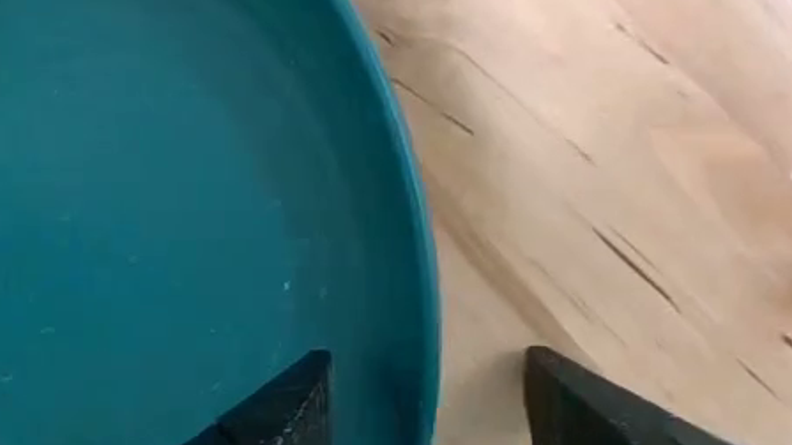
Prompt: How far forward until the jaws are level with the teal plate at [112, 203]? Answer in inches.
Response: 1.4 in

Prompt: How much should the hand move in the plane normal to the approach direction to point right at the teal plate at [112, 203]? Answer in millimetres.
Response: Left: 73 mm, then up: 24 mm

